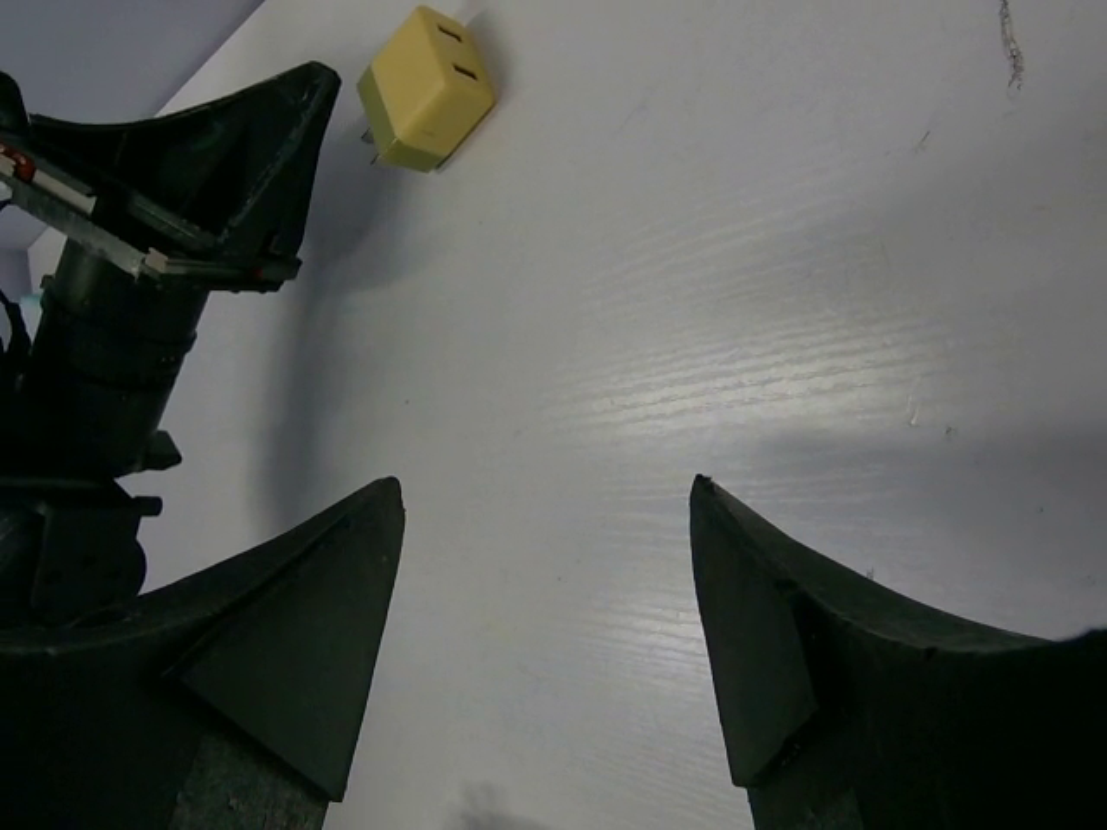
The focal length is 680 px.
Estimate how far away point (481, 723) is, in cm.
28.9
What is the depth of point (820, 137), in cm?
18.3
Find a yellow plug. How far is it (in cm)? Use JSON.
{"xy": [424, 90], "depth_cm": 24.6}
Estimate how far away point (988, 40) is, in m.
0.157
